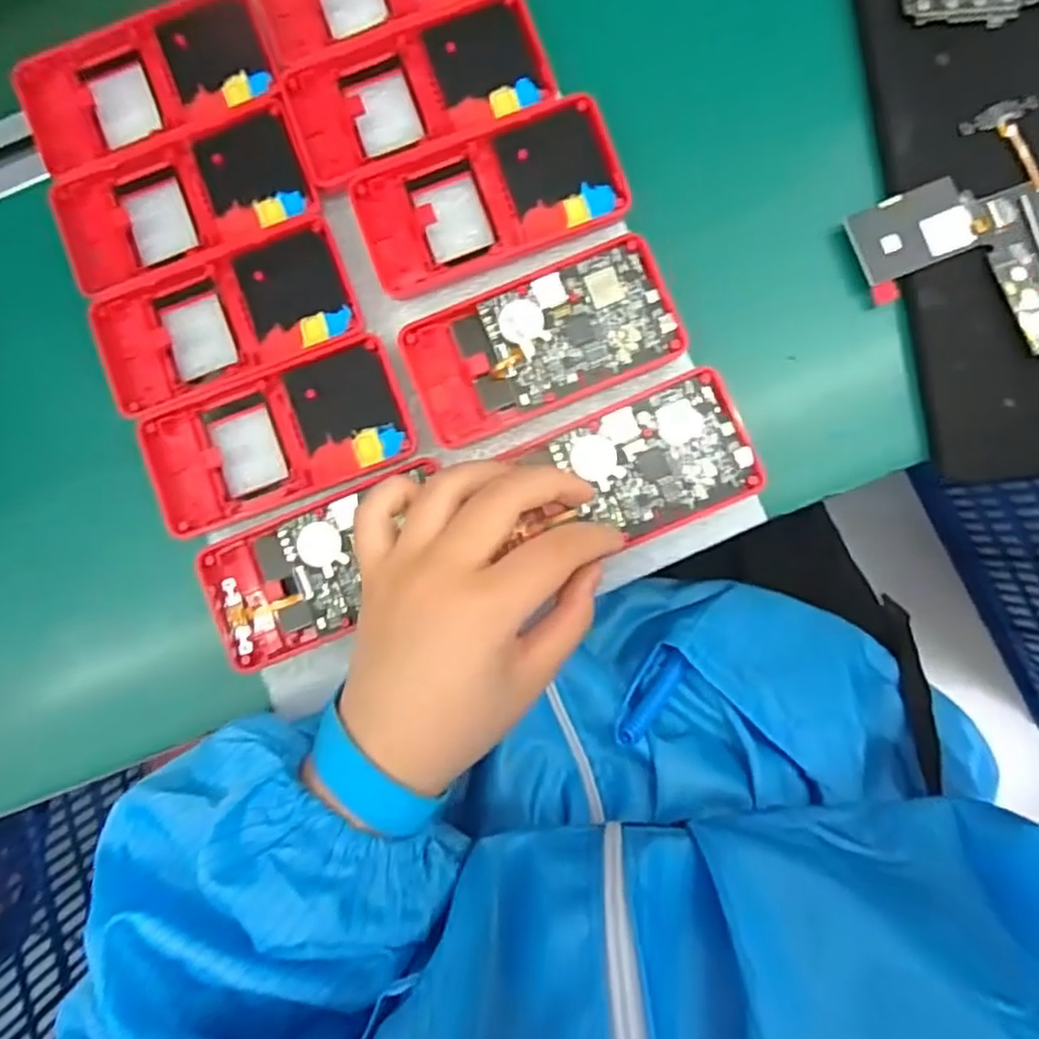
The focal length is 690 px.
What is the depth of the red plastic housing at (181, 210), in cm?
34.0
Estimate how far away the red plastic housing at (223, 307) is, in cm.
33.4
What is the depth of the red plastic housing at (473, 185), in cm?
32.7
